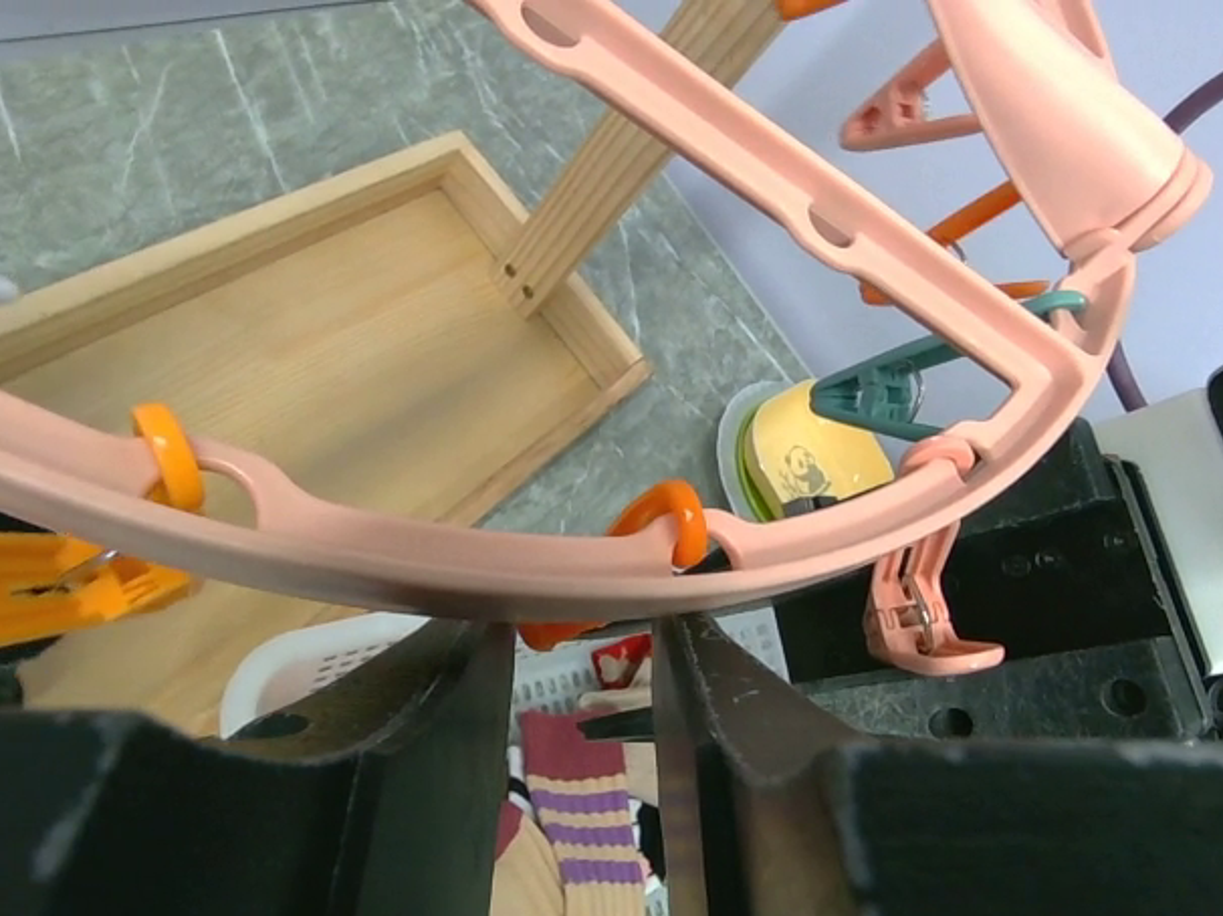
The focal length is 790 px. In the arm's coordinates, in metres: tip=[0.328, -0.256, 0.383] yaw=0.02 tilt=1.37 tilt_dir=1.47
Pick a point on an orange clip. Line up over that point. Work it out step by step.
Orange clip: at (673, 495)
Where the gripper would land: (267, 766)
Offset right in the image ≈ -0.014 m (as if seen from straight overhead; perspective puts the point's pixel right of the landing spot)
Offset up in the image ≈ -0.005 m (as if seen from straight overhead; perspective puts the point's pixel above the landing spot)
Image right, in the arm's axes = (cos(yaw), sin(yaw)) = (cos(0.02), sin(0.02)) = (1.000, 0.020)
Image up, in the arm's axes = (-sin(yaw), cos(yaw)) = (-0.020, 1.000)
Move = offset right × image right + offset up × image up = -0.014 × (1.000, 0.020) + (-0.005) × (-0.020, 1.000) = (-0.014, -0.005) m
Target = tip + move = (0.328, -0.256) + (-0.014, -0.005) = (0.314, -0.261) m
Length of the move = √((-0.014)² + (-0.005)²) = 0.015 m
Lined up to begin with (within 0.02 m)? 0.015 < 0.02, so yes
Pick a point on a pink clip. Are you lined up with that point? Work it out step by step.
Pink clip: at (911, 634)
Where the gripper would land: (267, 766)
Offset right in the image ≈ 0.073 m
Offset up in the image ≈ -0.001 m
Image right, in the arm's axes = (cos(yaw), sin(yaw)) = (cos(0.02), sin(0.02)) = (1.000, 0.020)
Image up, in the arm's axes = (-sin(yaw), cos(yaw)) = (-0.020, 1.000)
Move = offset right × image right + offset up × image up = 0.073 × (1.000, 0.020) + (-0.001) × (-0.020, 1.000) = (0.073, 0.000) m
Target = tip + move = (0.328, -0.256) + (0.073, 0.000) = (0.401, -0.256) m
Length of the move = √(0.073² + 0.000²) = 0.073 m
Lined up (within 0.02 m)? 0.073 ≥ 0.02, so no
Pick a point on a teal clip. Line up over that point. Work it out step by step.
Teal clip: at (874, 394)
Where the gripper would land: (267, 766)
Offset right in the image ≈ 0.055 m
Offset up in the image ≈ 0.046 m
Image right, in the arm's axes = (cos(yaw), sin(yaw)) = (cos(0.02), sin(0.02)) = (1.000, 0.020)
Image up, in the arm's axes = (-sin(yaw), cos(yaw)) = (-0.020, 1.000)
Move = offset right × image right + offset up × image up = 0.055 × (1.000, 0.020) + 0.046 × (-0.020, 1.000) = (0.054, 0.047) m
Target = tip + move = (0.328, -0.256) + (0.054, 0.047) = (0.382, -0.209) m
Length of the move = √(0.054² + 0.047²) = 0.072 m
Lined up to begin with (within 0.02 m)? 0.072 ≥ 0.02, so no
